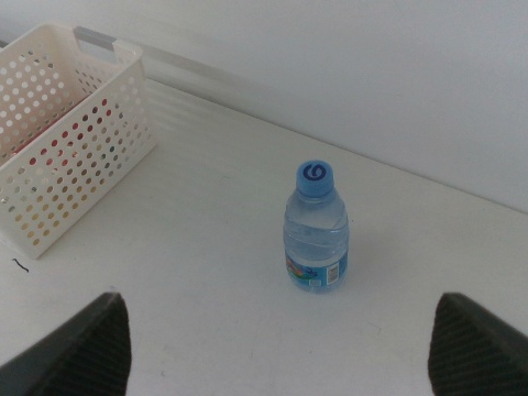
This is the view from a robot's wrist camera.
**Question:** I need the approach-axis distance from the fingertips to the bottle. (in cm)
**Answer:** 30.1

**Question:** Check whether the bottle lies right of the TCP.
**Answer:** Yes.

